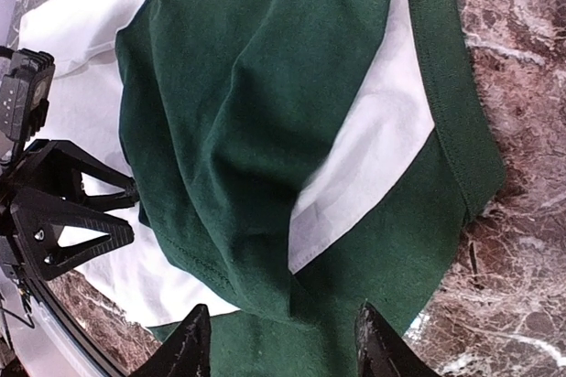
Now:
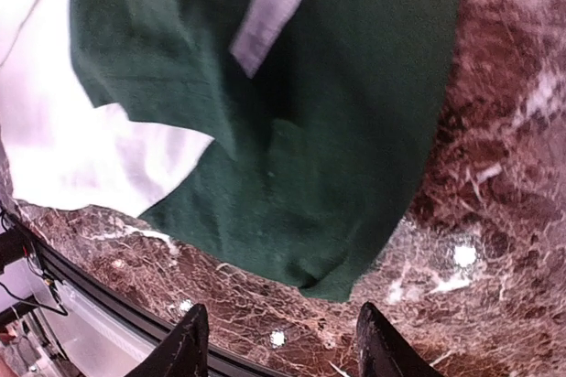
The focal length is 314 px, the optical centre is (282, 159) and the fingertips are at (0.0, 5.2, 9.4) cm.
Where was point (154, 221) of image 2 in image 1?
[157, 335]
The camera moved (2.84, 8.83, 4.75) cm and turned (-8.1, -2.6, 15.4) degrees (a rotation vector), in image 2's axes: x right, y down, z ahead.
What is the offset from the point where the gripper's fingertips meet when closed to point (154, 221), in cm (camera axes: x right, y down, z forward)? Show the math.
Match in image 1: (157, 335)
Lens distortion: too large to triangulate
Depth by eye ≈ 18.1 cm
Right of the camera ≈ -7.9 cm
Down from the camera ≈ 3.8 cm
From the fingertips = (right, down, depth) − fingertips = (-7.9, 3.8, 18.1) − (0.0, 5.2, 9.4) = (-7.9, -1.4, 8.7) cm
Between the fingers? no
